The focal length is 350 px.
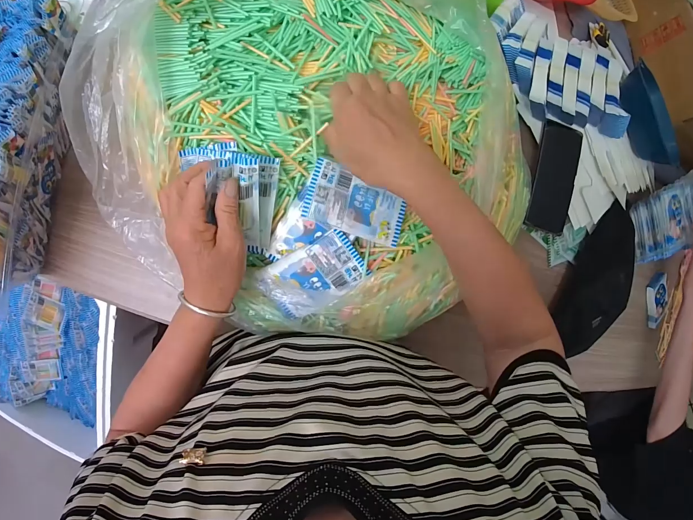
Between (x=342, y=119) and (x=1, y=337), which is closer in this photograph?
(x=342, y=119)

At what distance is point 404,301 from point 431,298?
3.2cm

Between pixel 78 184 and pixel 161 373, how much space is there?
12.87 inches

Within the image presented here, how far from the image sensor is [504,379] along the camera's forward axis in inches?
11.23

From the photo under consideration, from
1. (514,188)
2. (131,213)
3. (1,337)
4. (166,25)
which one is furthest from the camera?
(1,337)

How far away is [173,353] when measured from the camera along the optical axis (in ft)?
0.99

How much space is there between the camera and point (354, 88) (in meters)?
0.32

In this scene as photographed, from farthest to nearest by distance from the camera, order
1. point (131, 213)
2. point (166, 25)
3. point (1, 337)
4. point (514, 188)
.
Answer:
point (1, 337) > point (514, 188) > point (131, 213) > point (166, 25)

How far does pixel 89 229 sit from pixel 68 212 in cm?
4.9

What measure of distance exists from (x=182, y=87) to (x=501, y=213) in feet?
1.27

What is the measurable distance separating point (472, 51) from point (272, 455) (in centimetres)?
45.9

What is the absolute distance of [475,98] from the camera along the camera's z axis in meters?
0.38

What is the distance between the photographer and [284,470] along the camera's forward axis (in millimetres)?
192

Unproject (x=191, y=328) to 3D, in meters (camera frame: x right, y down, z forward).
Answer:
(-0.146, 0.068, 0.306)

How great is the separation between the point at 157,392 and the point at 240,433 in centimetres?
14.5

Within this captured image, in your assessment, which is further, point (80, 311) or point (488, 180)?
point (80, 311)

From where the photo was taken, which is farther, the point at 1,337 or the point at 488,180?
the point at 1,337

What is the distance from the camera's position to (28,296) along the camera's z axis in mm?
452

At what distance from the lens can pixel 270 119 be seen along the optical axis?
1.105 ft

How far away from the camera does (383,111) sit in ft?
0.98

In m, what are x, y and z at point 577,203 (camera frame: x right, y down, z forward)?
(0.370, -0.076, 0.453)

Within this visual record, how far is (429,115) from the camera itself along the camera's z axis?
1.271 ft

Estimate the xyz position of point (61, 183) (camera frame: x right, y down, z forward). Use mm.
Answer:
(-427, -110, 383)
